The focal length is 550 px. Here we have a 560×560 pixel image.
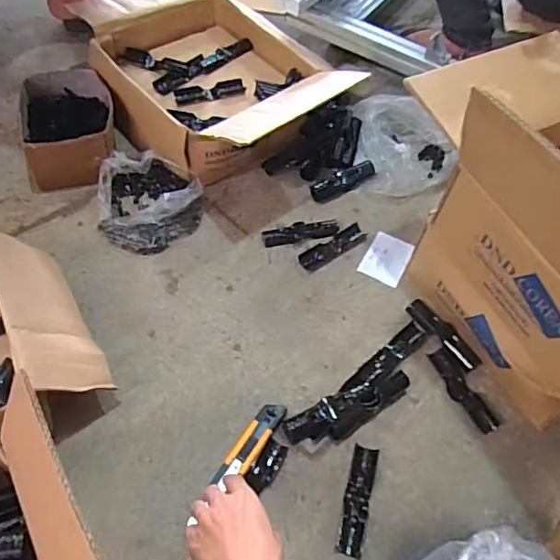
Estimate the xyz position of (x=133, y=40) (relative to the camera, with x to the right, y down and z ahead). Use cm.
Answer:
(-27.6, -44.9, 102.8)

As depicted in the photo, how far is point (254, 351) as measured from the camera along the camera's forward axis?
792mm

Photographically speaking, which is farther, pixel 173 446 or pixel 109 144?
pixel 109 144

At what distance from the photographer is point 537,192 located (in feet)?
1.81

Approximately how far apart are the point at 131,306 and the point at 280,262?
0.24 m

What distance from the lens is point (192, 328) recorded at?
80.9cm

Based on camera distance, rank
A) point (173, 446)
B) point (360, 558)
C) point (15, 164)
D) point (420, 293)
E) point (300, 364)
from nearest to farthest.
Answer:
1. point (360, 558)
2. point (173, 446)
3. point (300, 364)
4. point (420, 293)
5. point (15, 164)

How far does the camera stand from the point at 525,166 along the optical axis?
0.54 meters

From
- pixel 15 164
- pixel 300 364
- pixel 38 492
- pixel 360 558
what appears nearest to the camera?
pixel 38 492

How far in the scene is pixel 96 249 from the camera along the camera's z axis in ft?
2.90

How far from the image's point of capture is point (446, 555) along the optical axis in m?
0.60

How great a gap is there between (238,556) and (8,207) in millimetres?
704

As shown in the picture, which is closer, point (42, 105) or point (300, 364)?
point (300, 364)

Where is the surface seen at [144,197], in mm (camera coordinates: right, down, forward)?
(-233, -142, 940)

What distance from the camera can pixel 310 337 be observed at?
80.8 centimetres

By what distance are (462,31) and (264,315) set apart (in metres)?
0.73

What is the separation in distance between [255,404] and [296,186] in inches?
15.95

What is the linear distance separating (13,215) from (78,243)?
0.13 metres

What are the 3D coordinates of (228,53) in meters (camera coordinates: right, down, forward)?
(-0.099, -0.432, 1.047)

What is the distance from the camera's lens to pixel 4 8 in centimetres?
124.6

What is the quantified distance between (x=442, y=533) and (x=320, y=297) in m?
0.36

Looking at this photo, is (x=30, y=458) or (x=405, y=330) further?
(x=405, y=330)

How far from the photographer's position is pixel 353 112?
106.1cm
